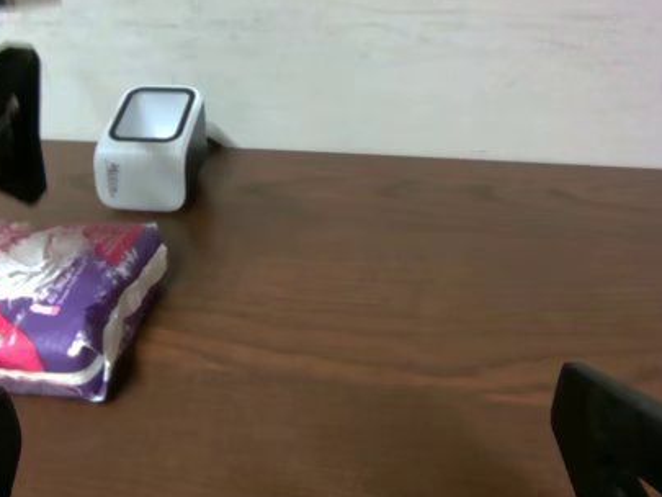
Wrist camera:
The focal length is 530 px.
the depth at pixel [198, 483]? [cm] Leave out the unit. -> 26.1
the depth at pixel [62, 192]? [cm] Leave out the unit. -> 51.1
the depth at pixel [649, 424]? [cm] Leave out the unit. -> 7.8
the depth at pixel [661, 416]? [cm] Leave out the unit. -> 7.8
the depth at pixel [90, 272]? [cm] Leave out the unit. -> 30.5
